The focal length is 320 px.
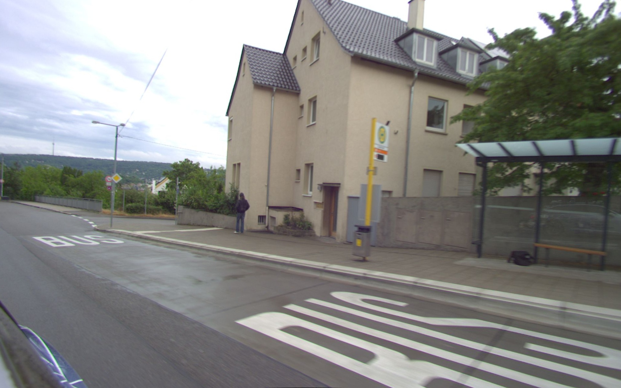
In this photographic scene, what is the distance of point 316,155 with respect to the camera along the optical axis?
14.2m

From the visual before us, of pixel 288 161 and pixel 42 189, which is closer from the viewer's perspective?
pixel 288 161

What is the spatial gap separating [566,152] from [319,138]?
8.62 meters

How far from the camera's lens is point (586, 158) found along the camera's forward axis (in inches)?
277

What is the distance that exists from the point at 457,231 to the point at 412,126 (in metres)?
5.35

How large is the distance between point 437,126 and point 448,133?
1690 mm

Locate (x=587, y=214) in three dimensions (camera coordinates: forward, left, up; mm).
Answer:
(7423, -6486, -473)

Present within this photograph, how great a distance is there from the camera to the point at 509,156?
798cm

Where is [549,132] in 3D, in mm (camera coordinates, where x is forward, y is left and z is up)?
(7985, -6038, 1448)

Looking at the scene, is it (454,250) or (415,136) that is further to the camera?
(415,136)

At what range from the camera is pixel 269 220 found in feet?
52.6

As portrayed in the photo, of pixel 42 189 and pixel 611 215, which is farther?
pixel 42 189

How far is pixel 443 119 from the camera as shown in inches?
563

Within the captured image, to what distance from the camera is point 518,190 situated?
7.96 metres

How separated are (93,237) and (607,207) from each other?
710 inches

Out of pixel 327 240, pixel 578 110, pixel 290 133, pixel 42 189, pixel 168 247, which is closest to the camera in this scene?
pixel 578 110

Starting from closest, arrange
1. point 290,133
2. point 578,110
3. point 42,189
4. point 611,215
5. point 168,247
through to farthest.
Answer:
point 611,215 → point 578,110 → point 168,247 → point 290,133 → point 42,189

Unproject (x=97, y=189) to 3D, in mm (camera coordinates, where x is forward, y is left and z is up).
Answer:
(58868, 37893, 529)

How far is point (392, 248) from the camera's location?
1044cm

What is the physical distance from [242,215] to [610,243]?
1225 centimetres

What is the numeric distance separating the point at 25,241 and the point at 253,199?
890cm

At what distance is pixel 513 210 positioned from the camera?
8399mm

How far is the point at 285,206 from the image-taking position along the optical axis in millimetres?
16507
